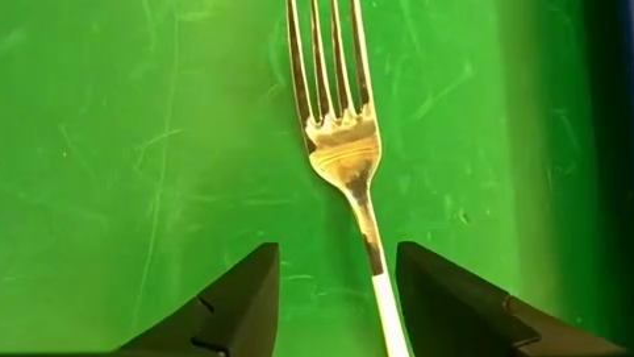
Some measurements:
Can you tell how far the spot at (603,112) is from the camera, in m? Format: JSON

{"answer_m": 0.151}

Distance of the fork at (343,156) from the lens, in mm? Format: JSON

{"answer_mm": 139}

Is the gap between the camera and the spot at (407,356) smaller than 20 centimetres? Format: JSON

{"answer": true}

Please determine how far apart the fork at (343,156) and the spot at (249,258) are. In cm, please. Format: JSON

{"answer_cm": 5.8}

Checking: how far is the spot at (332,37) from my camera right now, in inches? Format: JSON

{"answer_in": 5.7}

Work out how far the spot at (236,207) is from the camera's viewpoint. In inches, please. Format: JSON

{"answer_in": 5.4}

